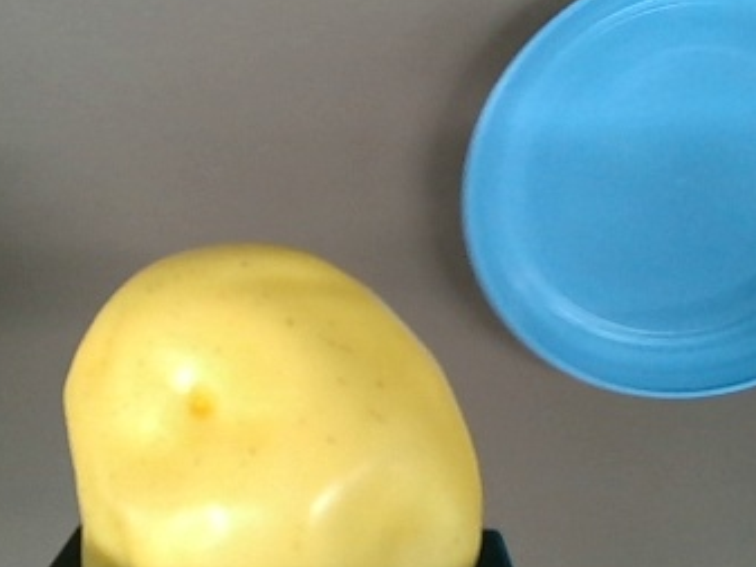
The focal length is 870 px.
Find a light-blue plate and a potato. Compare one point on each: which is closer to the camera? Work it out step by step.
Light-blue plate: pixel (707, 162), depth ≈ 37.5 cm
Potato: pixel (272, 453), depth ≈ 11.9 cm
Comparison: 11.9 < 37.5
Closer to the camera: potato
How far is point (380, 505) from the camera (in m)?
0.121
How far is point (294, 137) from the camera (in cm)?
39.4
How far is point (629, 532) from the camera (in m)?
0.456
